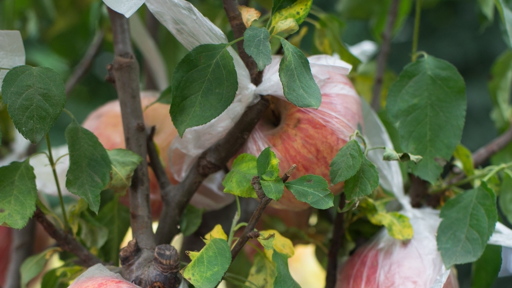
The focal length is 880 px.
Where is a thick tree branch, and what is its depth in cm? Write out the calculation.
Position in the image: (204, 170)
Edges: (155, 239), (265, 98)
Apparent size = √((265 - 155)² + (239 - 98)²) = 179 px
Real size ≈ 10.5 cm
Distance = focal length · real size / apparent size = 880 · 10.5 / 179 = 51.6 cm
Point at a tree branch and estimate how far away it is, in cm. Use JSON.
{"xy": [386, 45], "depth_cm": 72.6}
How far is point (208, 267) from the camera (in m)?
0.441
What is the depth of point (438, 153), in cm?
51.0
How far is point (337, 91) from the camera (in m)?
0.521
